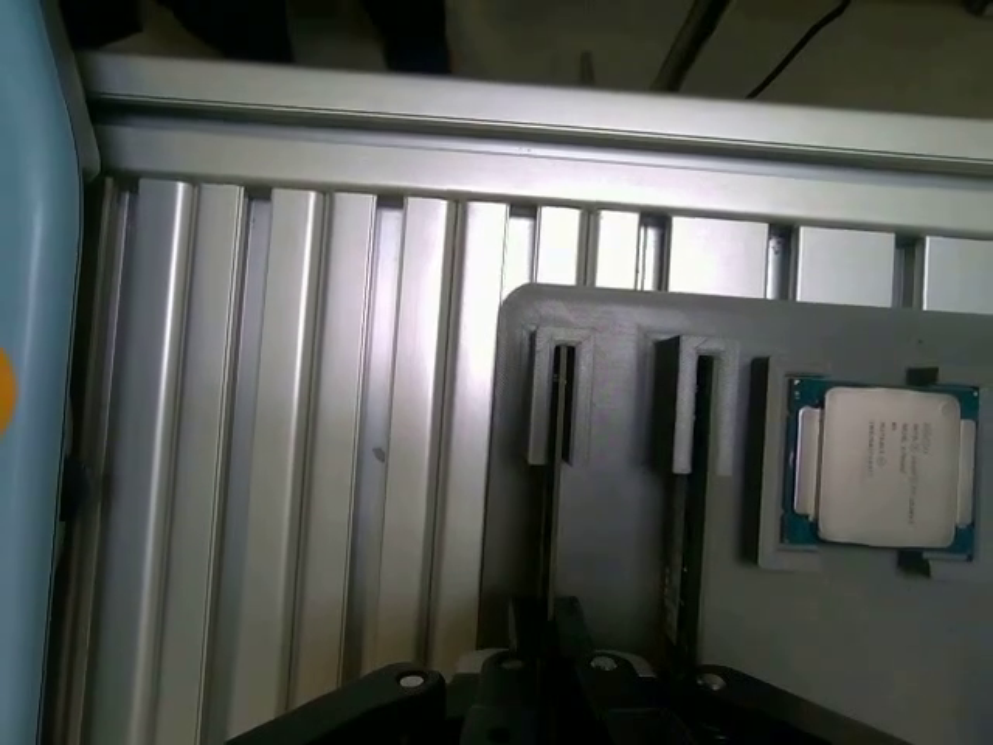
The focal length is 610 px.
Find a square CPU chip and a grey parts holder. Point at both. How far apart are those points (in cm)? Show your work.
Square CPU chip: pixel (880, 458), depth ≈ 16.0 cm
Grey parts holder: pixel (671, 554), depth ≈ 16.9 cm
Gap in the image plane ≈ 6.0 cm
Depth gap = 16.9 - 16.0 = 0.9 cm
Distance = √(gap in the image plane² + depth gap²) = √(6.0² + 0.9²) = 6.1 cm
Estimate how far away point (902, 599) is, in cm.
17.2
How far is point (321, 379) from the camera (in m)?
0.183
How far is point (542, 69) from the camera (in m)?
1.035
